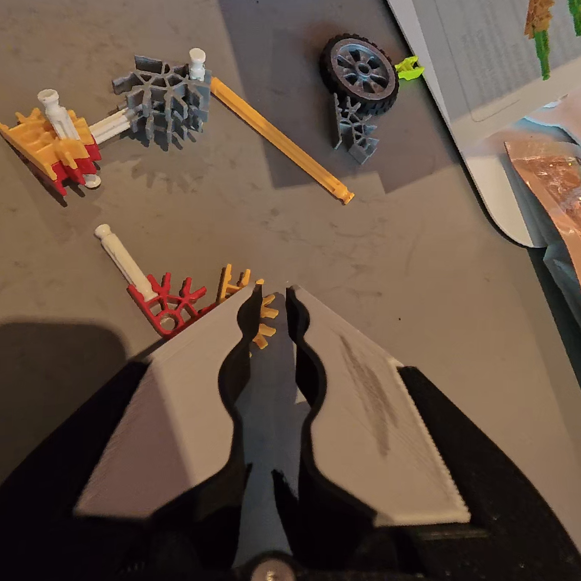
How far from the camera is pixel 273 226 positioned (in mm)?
178

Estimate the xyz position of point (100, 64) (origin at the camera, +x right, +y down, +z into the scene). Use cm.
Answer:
(-8.2, -9.3, 17.5)

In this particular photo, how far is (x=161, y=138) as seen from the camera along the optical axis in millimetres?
173

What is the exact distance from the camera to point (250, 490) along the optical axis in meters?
0.134

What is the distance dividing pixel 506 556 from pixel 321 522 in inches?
1.22

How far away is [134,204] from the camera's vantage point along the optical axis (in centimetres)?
15.8

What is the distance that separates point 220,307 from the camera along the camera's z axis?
11.7 cm

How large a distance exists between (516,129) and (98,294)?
25.6 cm

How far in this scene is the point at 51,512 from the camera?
0.058 meters

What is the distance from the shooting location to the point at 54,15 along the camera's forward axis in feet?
0.577

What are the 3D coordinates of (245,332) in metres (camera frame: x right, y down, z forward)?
(-0.014, 0.014, 0.116)

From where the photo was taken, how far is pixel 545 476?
0.180 m

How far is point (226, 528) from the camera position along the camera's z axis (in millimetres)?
124

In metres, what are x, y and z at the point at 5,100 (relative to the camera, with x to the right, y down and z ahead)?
(-0.109, -0.071, 0.155)
